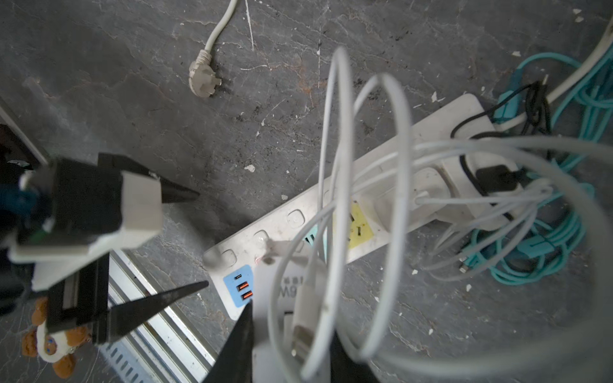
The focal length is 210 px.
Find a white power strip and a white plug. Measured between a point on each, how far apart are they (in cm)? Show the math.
White power strip: pixel (239, 251), depth: about 22.6 cm
White plug: pixel (203, 80), depth: about 24.0 cm
Offset in the image plane: about 18.1 cm
Depth offset = 24.0 - 22.6 = 1.4 cm
Total distance = sqrt(offset in the image plane^2 + depth offset^2) = sqrt(18.1^2 + 1.4^2) = 18.2 cm
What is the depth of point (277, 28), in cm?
24.2
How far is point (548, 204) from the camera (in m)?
0.200
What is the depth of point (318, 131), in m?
0.237
